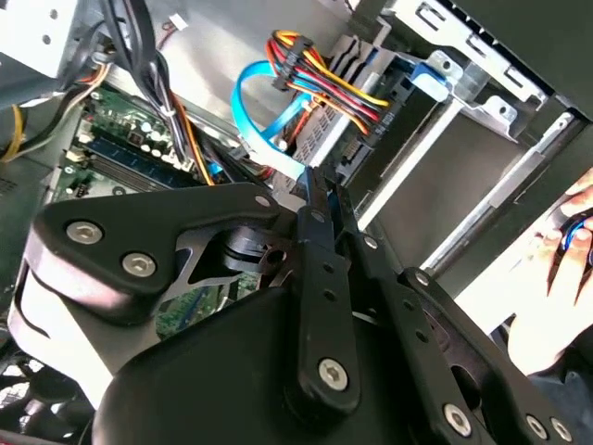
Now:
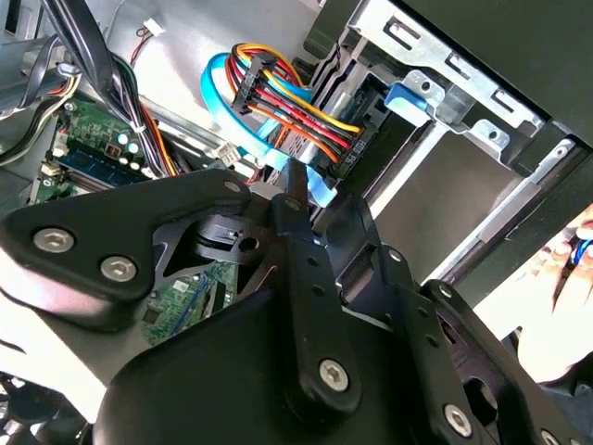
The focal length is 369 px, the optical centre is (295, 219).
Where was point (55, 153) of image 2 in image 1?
[81, 139]
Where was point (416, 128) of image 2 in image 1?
[437, 103]
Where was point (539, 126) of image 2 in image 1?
[544, 100]
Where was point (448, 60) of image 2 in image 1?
[469, 40]
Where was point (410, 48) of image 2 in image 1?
[437, 29]
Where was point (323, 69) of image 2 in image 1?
[341, 59]
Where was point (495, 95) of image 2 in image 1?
[507, 72]
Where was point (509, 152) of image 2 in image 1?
[516, 126]
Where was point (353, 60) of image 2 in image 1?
[374, 48]
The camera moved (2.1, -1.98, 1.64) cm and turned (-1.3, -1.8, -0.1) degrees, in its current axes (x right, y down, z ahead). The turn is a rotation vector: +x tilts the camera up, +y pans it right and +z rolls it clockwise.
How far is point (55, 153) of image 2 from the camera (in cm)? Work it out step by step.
Same point in image 1: (81, 139)
Lens distortion: small
Without the rotation = (81, 139) rotated by (1.3, 1.8, 0.1) degrees = (95, 131)
Parallax in x = 95 - 55 = 40 px
Pixels from centre = 95 - 295 = -200 px
Depth = (focal length * move right - pixels from centre * move ahead) / parallax = (369 * 2.1 - (-200) * 1.64) / 40 = (774.9 - (-328)) / 40 = 1102.9 / 40 = 27.6 cm
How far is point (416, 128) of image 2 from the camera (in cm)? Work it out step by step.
Same point in image 1: (437, 103)
Lens distortion: small
Without the rotation = (437, 103) rotated by (1.3, 1.8, 0.1) degrees = (452, 92)
Parallax in x = 452 - 416 = 36 px
Pixels from centre = 452 - 295 = 157 px
Depth = (focal length * move right - pixels from centre * move ahead) / parallax = (369 * 2.1 - 157 * 1.64) / 36 = (774.9 - 257.48) / 36 = 517.42 / 36 = 14.4 cm
